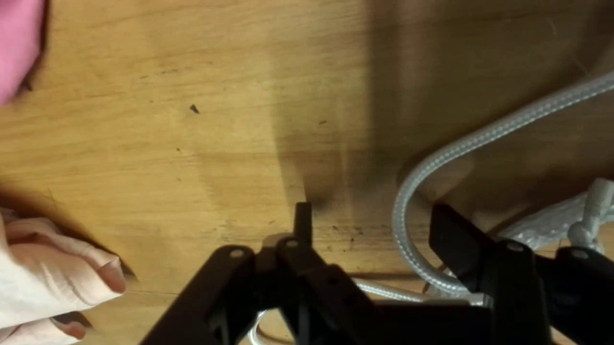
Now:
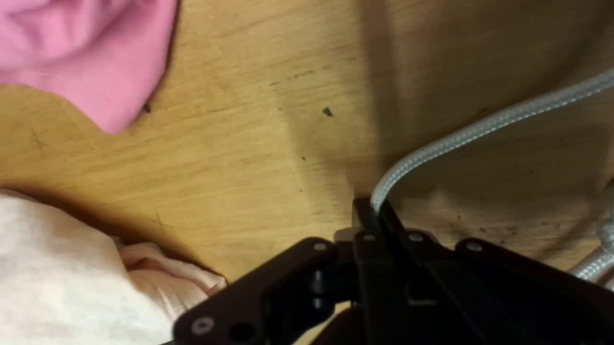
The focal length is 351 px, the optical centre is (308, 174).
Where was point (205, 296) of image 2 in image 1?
[95, 274]
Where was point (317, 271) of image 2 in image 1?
on the gripper
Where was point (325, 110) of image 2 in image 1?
[192, 107]
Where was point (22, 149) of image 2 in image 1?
out of view
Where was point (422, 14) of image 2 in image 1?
[264, 31]
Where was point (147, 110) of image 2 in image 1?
[29, 88]
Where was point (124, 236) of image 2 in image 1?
[18, 210]
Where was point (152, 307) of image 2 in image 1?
[32, 280]
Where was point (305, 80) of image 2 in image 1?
[172, 77]
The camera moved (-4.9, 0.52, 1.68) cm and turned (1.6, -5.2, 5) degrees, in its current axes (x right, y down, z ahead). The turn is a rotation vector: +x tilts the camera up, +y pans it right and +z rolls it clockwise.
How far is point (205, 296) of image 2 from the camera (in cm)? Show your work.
In image 1: (95, 274)
Lens distortion: small
Without the rotation = (95, 274) rotated by (-1.6, 5.2, -5) degrees = (144, 296)
Disparity in x = 144 - 205 = -61 px
Pixels from centre = 144 - 308 = -164 px
Depth = (focal length * move right - pixels from centre * move ahead) / disparity = (351 * (-4.9) - (-164) * 1.68) / (-61) = (-1719.9 - (-275.52)) / (-61) = -1444.38 / (-61) = 23.7 cm
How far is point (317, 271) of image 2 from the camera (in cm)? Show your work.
In image 1: it moves with the camera, so can't triangulate
Estimated depth: about 11.3 cm
